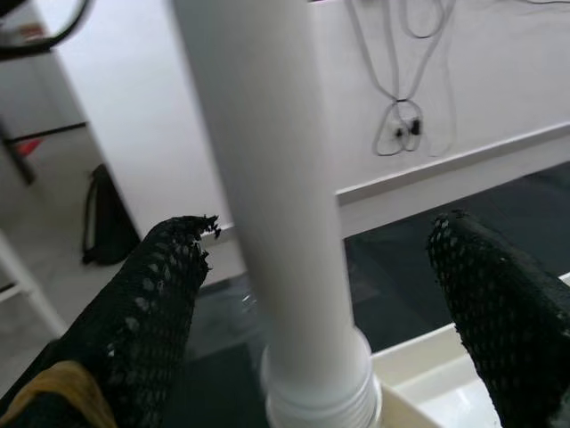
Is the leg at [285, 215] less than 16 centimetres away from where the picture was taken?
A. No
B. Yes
B
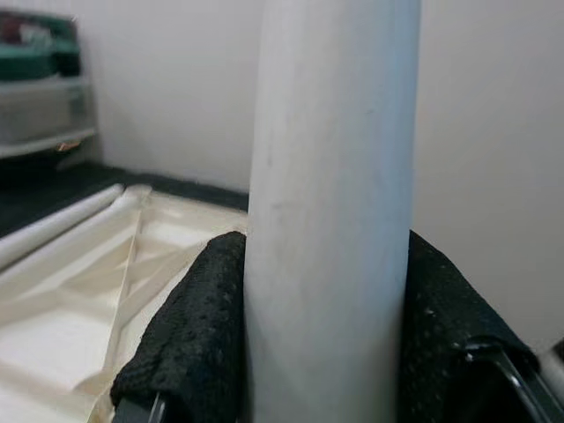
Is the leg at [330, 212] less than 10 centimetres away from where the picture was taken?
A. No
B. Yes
B
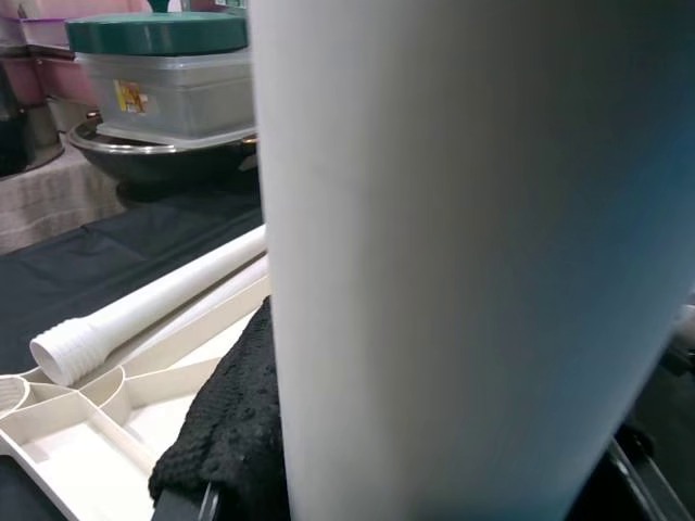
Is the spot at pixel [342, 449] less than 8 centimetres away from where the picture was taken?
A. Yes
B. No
A
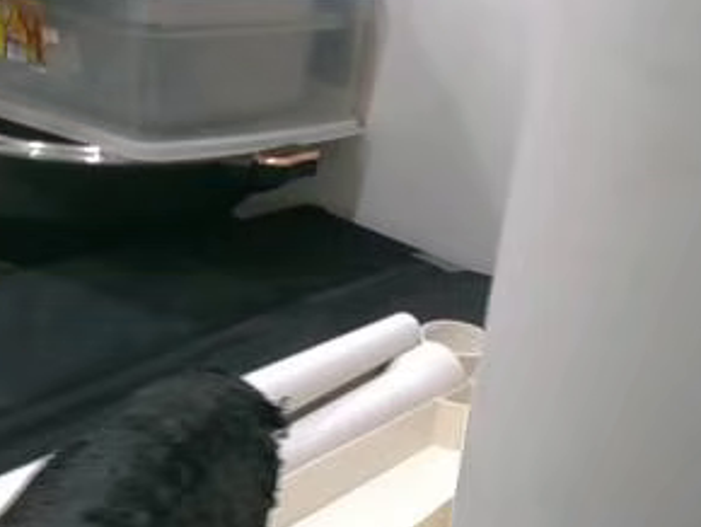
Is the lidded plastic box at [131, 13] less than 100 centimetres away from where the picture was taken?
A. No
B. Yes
B
